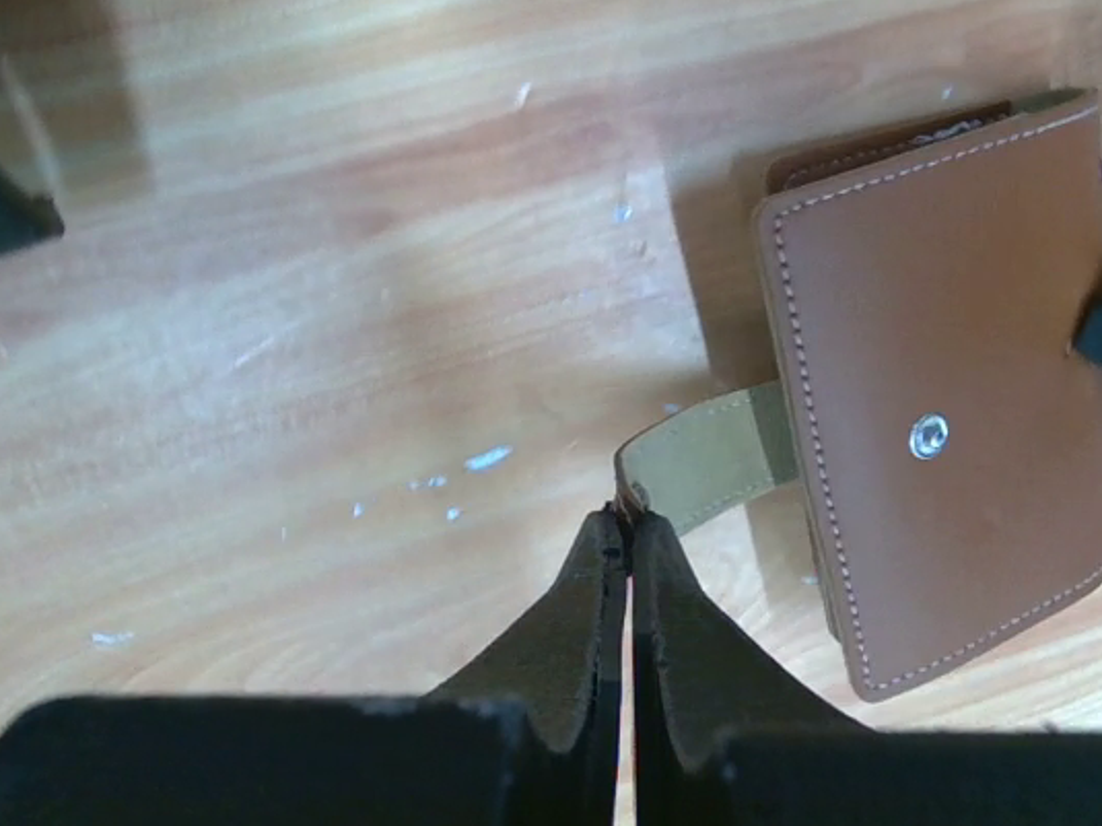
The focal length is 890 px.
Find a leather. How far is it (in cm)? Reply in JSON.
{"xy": [932, 219], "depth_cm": 15.8}
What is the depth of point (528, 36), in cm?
15.4
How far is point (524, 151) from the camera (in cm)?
16.0
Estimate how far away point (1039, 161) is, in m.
0.164
